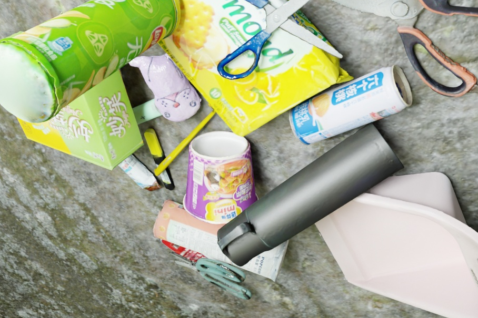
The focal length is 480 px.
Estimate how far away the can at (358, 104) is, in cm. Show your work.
Edge pixels: (291, 129), (408, 82)
True span across the line of sight ≈ 14.9 cm
Span in the image = √((408 - 291)² + (129 - 82)²) = 126 px
Distance from the camera = focal length · true span / span in the image = 480 · 14.9 / 126 = 56.8 cm
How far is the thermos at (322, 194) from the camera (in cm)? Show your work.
Edge pixels: (226, 255), (388, 144)
True span across the line of sight ≈ 24.5 cm
Span in the image = √((388 - 226)² + (255 - 144)²) = 196 px
Distance from the camera = focal length · true span / span in the image = 480 · 24.5 / 196 = 60.0 cm
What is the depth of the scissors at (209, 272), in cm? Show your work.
Edge pixels: (174, 254), (251, 292)
True span across the line of sight ≈ 15.1 cm
Span in the image = √((251 - 174)² + (292 - 254)²) = 86 px
Distance from the camera = focal length · true span / span in the image = 480 · 15.1 / 86 = 84.3 cm
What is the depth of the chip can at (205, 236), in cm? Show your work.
Edge pixels: (156, 217), (282, 261)
True span across the line of sight ≈ 21.9 cm
Span in the image = √((282 - 156)² + (261 - 217)²) = 133 px
Distance from the camera = focal length · true span / span in the image = 480 · 21.9 / 133 = 79.0 cm
